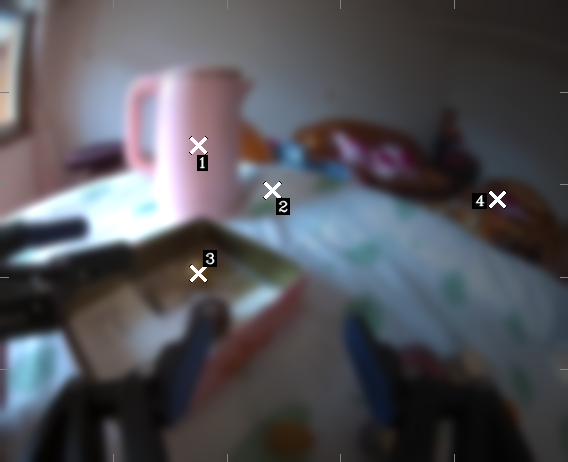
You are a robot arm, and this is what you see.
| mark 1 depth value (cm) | 33 |
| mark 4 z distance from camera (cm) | 241 |
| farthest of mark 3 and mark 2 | mark 2 |
